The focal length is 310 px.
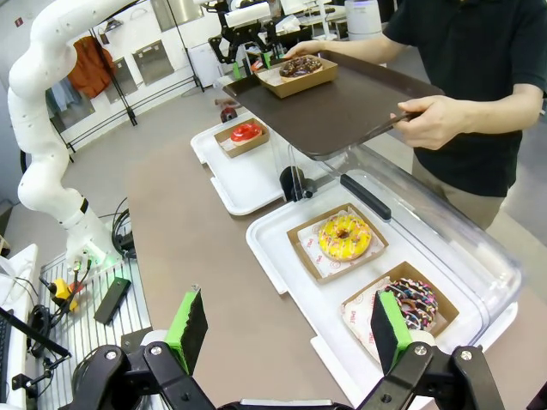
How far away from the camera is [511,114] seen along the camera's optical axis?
1.254 feet

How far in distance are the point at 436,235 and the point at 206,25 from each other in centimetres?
408.9

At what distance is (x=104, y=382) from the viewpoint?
2.92 inches

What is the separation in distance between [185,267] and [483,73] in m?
0.726

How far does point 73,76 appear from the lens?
2.937 meters

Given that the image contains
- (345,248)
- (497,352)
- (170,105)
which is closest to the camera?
(497,352)

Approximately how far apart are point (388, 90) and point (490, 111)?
0.196 meters

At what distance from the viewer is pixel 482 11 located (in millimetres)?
399

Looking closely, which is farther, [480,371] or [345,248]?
[345,248]

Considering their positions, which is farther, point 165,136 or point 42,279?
point 165,136

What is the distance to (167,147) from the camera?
1.037 metres

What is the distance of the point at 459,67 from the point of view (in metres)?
0.508

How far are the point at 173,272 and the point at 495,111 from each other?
26.42 inches

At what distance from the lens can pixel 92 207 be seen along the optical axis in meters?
2.423

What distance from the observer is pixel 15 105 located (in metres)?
0.545

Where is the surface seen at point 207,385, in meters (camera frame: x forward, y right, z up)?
(0.436, -0.107, -0.290)

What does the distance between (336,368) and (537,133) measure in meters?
2.754

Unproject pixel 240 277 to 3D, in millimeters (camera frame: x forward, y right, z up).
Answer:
(578, -62, -137)

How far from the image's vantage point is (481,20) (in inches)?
16.17

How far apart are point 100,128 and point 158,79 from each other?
0.991 meters

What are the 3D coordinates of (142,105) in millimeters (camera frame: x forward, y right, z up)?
(3746, -1724, 1329)

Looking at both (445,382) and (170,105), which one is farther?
(170,105)

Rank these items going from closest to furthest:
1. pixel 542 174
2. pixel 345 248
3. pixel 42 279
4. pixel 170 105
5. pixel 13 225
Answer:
pixel 345 248 → pixel 42 279 → pixel 542 174 → pixel 13 225 → pixel 170 105
